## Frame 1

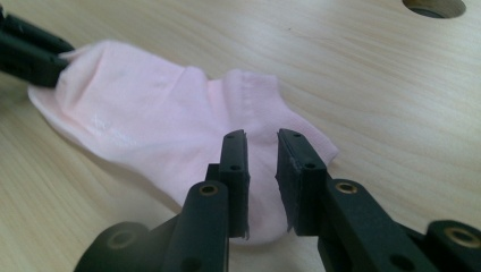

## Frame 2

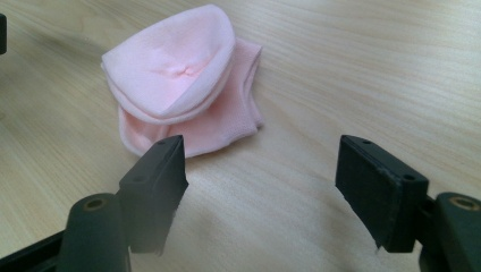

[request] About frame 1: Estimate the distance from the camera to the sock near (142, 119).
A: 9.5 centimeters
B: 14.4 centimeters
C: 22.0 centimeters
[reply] B
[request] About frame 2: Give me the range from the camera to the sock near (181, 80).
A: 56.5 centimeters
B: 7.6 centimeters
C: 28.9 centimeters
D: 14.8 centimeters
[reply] D
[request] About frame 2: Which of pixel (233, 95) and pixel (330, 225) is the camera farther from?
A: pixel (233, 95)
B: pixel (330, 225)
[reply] A
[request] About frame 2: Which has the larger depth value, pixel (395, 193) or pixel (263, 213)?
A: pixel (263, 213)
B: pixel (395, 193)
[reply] A
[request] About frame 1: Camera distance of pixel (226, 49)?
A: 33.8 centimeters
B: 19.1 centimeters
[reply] B
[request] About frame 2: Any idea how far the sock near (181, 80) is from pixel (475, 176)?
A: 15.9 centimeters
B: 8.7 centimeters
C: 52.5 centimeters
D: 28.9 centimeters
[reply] A
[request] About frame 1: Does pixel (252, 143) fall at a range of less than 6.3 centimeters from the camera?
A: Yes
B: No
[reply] B
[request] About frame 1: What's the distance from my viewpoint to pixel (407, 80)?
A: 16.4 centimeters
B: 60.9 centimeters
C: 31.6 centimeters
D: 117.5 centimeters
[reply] A
